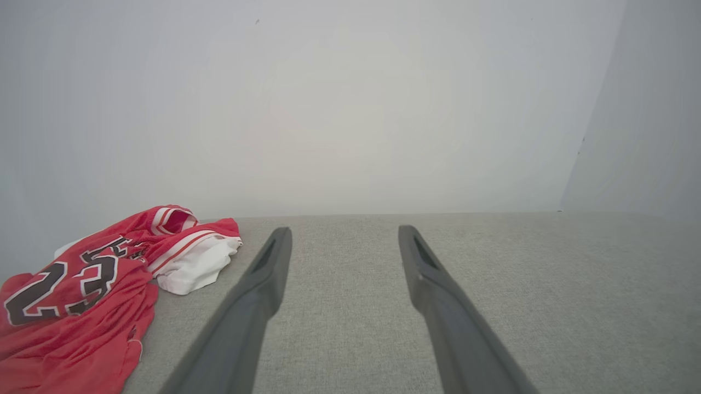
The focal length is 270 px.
Query: the depth at the spot at x=323, y=81?
A) 0.375 meters B) 0.546 meters
Result: B
Query: What's the camera's distance to the garment seen at x=81, y=307?
A) 0.244 meters B) 0.096 meters C) 0.153 meters
Result: A
Query: From the camera's point of view, which is nearer: the spot at x=346, y=30 or the spot at x=532, y=209?
A) the spot at x=346, y=30 B) the spot at x=532, y=209
Result: A
Query: is the camera less than 0.9 meters away from the spot at x=505, y=58
A) Yes B) No
Result: A
Query: In this picture, how far from the camera is the spot at x=348, y=51?
A) 0.532 meters B) 0.762 meters C) 1.091 meters D) 1.561 meters
Result: A
Query: How far from the camera would you say the spot at x=344, y=73 is?
A) 0.546 meters B) 0.316 meters
Result: A
Query: depth from camera for the spot at x=206, y=136
A) 0.562 meters B) 0.915 meters
Result: A
